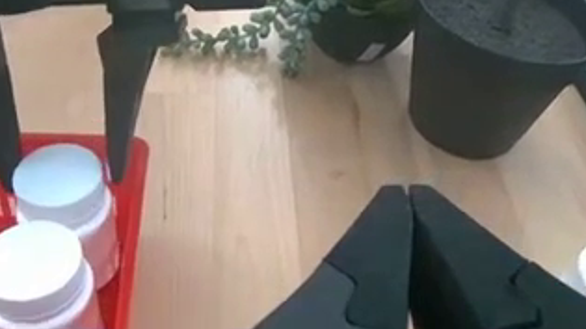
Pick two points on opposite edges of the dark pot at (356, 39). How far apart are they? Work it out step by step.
Physical size ≈ 6.7 cm
Edge pixels: (311, 32), (401, 42)
Apparent size = √((401 − 311)² + (42 − 32)²) = 91 px
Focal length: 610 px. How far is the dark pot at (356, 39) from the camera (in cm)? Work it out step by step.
Distance from the camera = focal length × physical size ÷ apparent size = 610 × 6.7 ÷ 91 = 44.9 cm
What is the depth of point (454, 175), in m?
0.400
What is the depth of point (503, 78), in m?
0.348
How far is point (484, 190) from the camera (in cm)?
39.5
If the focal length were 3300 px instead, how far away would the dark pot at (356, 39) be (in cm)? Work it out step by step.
Distance from the camera = focal length × physical size ÷ apparent size = 3300 × 6.7 ÷ 91 = 243.0 cm
